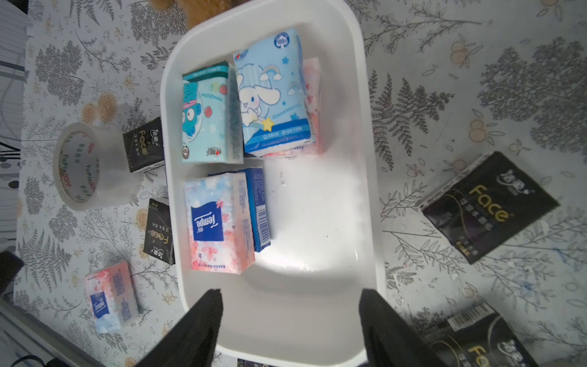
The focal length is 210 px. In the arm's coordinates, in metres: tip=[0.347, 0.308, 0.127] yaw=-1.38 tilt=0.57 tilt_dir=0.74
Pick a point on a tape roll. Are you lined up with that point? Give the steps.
Tape roll: at (82, 170)
Where the gripper would land: (327, 242)
Offset right in the picture ≈ -0.329 m
Offset up in the picture ≈ 0.068 m
Picture right, in the arm's axes = (cos(yaw), sin(yaw)) = (cos(-1.38), sin(-1.38)) = (0.190, -0.982)
Picture up, in the arm's axes = (-sin(yaw), cos(yaw)) = (0.982, 0.190)
Move = offset right × picture right + offset up × picture up = -0.329 × (0.190, -0.982) + 0.068 × (0.982, 0.190) = (0.004, 0.336) m
Goal = tip + move = (0.347, 0.308) + (0.004, 0.336) = (0.351, 0.644) m
Distance to move = √(0.004² + 0.336²) = 0.336 m
Lined up (within 0.02 m)? 0.336 ≥ 0.02, so no
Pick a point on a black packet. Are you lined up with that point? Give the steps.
Black packet: at (488, 204)
Where the gripper would land: (327, 242)
Offset right in the picture ≈ 0.113 m
Offset up in the picture ≈ 0.039 m
Picture right, in the arm's axes = (cos(yaw), sin(yaw)) = (cos(-1.38), sin(-1.38)) = (0.190, -0.982)
Picture up, in the arm's axes = (-sin(yaw), cos(yaw)) = (0.982, 0.190)
Move = offset right × picture right + offset up × picture up = 0.113 × (0.190, -0.982) + 0.039 × (0.982, 0.190) = (0.060, -0.104) m
Goal = tip + move = (0.347, 0.308) + (0.060, -0.104) = (0.407, 0.204) m
Distance to move = √(0.060² + (-0.104)²) = 0.120 m
Lined up (within 0.02 m)? 0.120 ≥ 0.02, so no
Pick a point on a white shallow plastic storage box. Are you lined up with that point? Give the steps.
White shallow plastic storage box: at (290, 317)
Where the gripper would land: (327, 242)
Offset right in the picture ≈ -0.030 m
Offset up in the picture ≈ -0.062 m
Picture right, in the arm's axes = (cos(yaw), sin(yaw)) = (cos(-1.38), sin(-1.38)) = (0.190, -0.982)
Picture up, in the arm's axes = (-sin(yaw), cos(yaw)) = (0.982, 0.190)
Move = offset right × picture right + offset up × picture up = -0.030 × (0.190, -0.982) + (-0.062) × (0.982, 0.190) = (-0.067, 0.018) m
Goal = tip + move = (0.347, 0.308) + (-0.067, 0.018) = (0.280, 0.326) m
Distance to move = √((-0.067)² + 0.018²) = 0.069 m
Lined up (within 0.02 m)? 0.069 ≥ 0.02, so no
